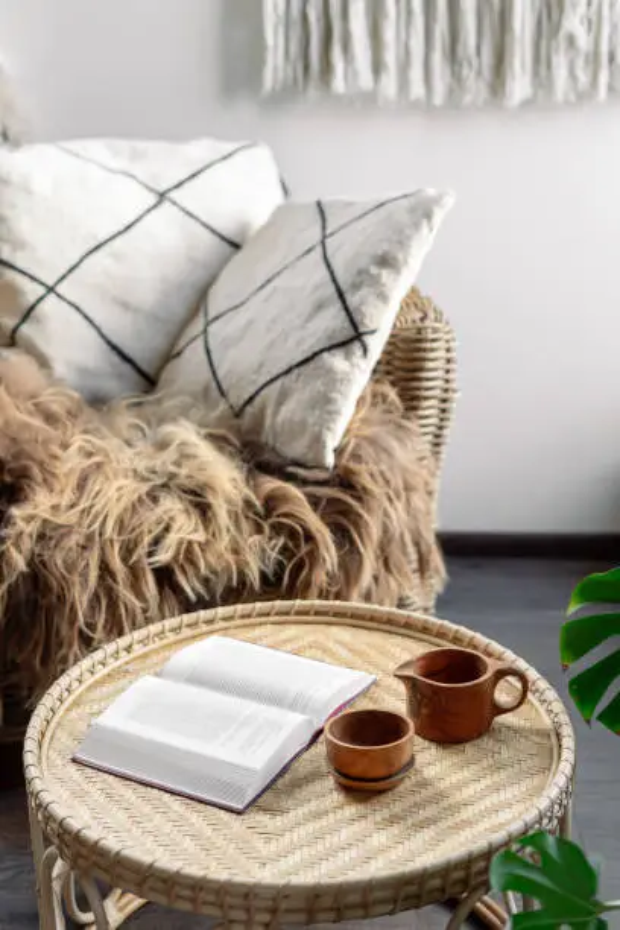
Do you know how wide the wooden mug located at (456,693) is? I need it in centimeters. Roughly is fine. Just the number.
12

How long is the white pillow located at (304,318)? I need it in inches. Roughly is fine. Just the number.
17

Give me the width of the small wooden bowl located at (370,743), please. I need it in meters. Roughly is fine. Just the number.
0.09

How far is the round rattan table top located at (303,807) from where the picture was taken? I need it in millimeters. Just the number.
1719

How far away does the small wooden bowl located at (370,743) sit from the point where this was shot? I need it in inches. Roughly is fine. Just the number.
70

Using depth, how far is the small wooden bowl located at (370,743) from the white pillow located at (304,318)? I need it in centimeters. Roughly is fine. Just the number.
85

